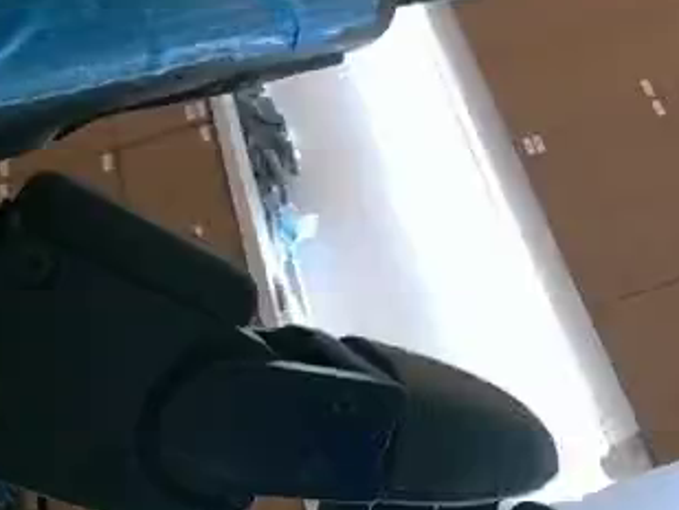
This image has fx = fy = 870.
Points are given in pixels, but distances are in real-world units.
The vector from point column 455, row 324 to point column 535, row 256 has a length of 0.3m.
The image puts point column 618, row 341 at a depth of 1.8m.
The range from the camera to point column 440, row 27 is 2.3m.
